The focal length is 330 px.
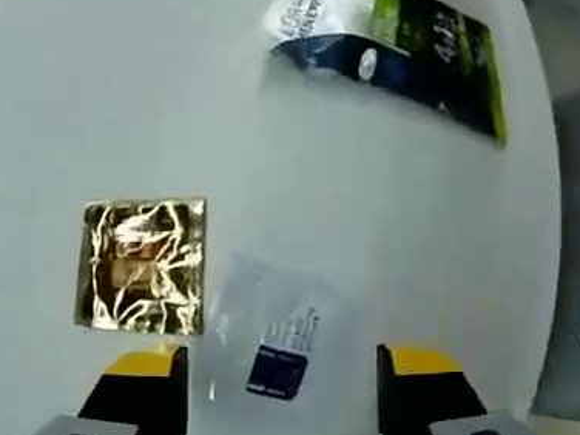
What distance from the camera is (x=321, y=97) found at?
6.44 inches

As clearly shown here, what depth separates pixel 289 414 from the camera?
0.125 m

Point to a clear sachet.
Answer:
(273, 335)

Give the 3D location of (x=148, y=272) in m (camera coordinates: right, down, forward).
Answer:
(-0.064, 0.025, 0.138)

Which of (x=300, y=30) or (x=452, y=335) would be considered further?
(x=300, y=30)

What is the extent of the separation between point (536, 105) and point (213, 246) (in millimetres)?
231

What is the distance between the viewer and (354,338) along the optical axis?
0.442 ft

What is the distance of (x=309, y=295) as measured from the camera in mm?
139

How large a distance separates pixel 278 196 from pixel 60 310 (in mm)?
125

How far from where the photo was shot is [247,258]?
14.2 cm

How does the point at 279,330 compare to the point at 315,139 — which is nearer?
the point at 279,330

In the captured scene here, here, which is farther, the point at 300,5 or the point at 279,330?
the point at 300,5

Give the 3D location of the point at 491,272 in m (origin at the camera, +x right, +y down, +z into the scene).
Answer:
(0.104, 0.029, 0.144)

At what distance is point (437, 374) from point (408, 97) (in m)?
0.141

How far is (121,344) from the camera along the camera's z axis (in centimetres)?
12.9

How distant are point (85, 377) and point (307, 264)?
123 mm

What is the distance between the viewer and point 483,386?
5.09 inches

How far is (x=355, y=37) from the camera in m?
0.170
